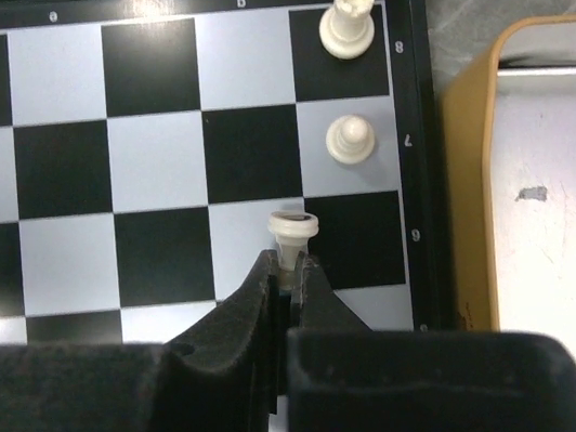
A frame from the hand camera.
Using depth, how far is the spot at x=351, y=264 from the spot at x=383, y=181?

0.030 m

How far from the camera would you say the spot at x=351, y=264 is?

0.154 m

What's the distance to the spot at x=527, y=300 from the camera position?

0.165 m

